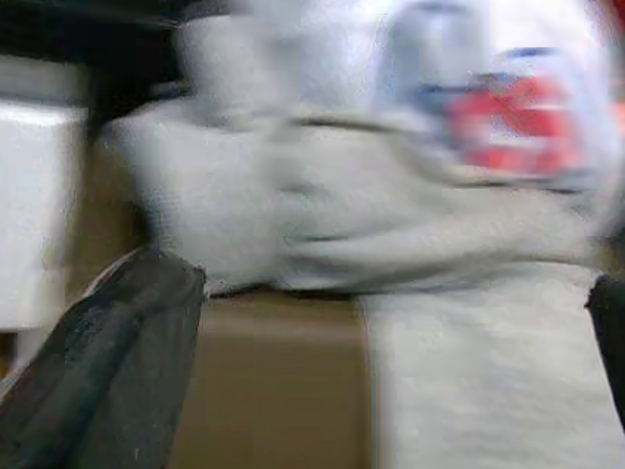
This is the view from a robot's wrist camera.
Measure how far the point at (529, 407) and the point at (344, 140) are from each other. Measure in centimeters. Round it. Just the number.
16
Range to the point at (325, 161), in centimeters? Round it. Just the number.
27
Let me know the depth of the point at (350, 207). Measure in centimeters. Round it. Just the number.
27
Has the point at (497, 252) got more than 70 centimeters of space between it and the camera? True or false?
false
